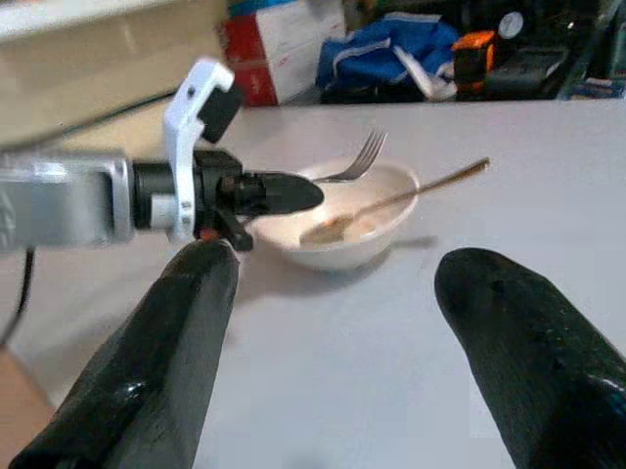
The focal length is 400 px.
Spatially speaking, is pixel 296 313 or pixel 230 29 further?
pixel 230 29

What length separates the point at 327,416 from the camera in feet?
0.836

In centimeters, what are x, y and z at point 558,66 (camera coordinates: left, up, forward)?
(-41.2, 27.7, 66.1)

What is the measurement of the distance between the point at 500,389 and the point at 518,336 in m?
0.014

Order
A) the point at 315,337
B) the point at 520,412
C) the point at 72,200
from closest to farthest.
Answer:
the point at 520,412 < the point at 72,200 < the point at 315,337

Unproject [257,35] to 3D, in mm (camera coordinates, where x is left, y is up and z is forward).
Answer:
(123, 444, 892)

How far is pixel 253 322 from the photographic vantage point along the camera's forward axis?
0.345m

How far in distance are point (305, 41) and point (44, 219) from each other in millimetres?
909

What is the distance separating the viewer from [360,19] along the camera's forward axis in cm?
113.0

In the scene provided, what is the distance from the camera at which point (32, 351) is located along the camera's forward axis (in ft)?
1.294

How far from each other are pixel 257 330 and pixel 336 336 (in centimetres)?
7.1

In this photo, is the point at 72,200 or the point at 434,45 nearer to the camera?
the point at 72,200

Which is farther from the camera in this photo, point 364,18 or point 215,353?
point 364,18

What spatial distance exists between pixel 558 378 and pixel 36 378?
43.2 centimetres

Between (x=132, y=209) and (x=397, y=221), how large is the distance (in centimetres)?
19.2

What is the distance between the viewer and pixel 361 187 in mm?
412

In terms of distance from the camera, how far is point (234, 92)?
25.4 centimetres

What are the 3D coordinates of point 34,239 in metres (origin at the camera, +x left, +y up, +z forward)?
(0.154, -0.004, 0.220)

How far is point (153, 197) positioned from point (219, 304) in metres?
0.182

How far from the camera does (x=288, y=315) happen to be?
342 mm

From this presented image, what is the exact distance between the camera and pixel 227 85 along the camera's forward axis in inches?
9.74

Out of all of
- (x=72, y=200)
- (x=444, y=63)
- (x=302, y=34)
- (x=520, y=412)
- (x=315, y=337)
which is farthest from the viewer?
(x=302, y=34)

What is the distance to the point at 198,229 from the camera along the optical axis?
270 millimetres
